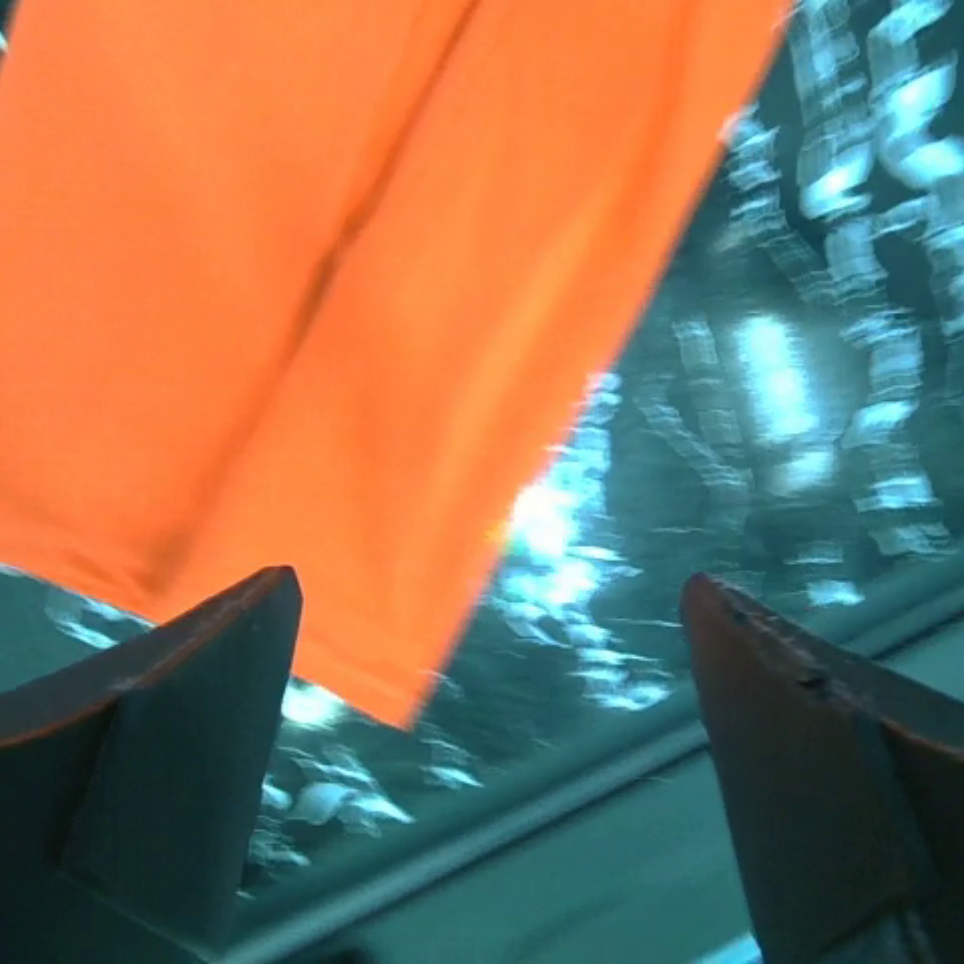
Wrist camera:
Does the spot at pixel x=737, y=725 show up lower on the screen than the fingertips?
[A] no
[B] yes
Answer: B
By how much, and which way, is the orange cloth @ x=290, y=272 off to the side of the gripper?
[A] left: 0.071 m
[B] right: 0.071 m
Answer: A
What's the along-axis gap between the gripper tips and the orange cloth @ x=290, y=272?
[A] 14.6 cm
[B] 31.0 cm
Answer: A
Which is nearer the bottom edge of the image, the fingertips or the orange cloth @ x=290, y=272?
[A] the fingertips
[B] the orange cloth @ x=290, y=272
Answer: A
